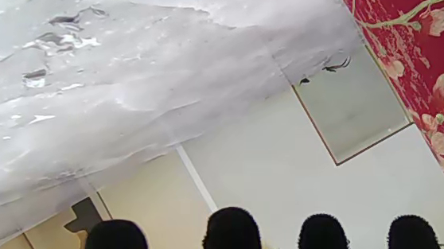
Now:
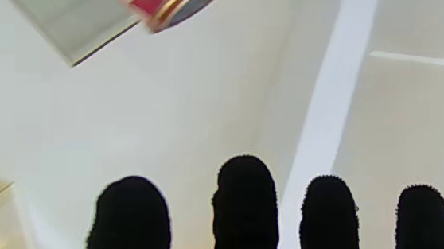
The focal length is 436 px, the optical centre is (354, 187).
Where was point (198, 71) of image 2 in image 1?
[430, 178]
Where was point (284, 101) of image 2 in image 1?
out of view
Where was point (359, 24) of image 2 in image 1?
out of view
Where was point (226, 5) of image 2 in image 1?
out of view
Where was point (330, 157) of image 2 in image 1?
out of view
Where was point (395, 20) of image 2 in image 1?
out of view
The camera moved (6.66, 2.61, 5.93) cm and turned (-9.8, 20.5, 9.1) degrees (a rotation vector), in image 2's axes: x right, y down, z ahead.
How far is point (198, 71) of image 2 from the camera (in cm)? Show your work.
In image 1: (430, 178)
Lens distortion: small
Corrected for the turn = (430, 178) rotated by (9.8, -20.5, -9.1) degrees = (264, 102)
Parallax in x = 264 − 198 = 66 px
Pixels from centre = 264 − 354 = -90 px
Depth = (focal length × move right − pixels from centre × move ahead) ÷ parallax = (436 × 6.66 − (-90) × 5.93) ÷ 66 = (2903.76 − (-533.7)) ÷ 66 = 3437.46 ÷ 66 = 52.1 cm
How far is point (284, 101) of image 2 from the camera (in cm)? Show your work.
In image 1: out of view, so can't triangulate
Depth ≈ 55.9 cm
